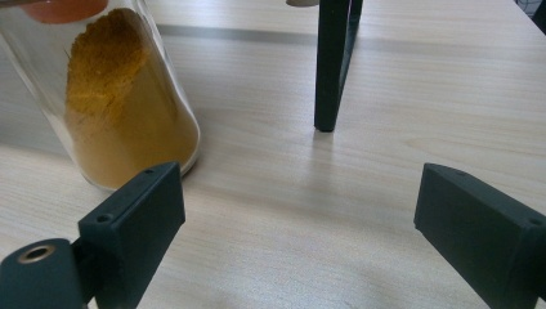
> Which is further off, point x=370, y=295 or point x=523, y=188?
Point x=523, y=188.
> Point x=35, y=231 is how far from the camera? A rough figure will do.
173 millimetres.
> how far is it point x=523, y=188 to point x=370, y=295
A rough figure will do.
124 millimetres.
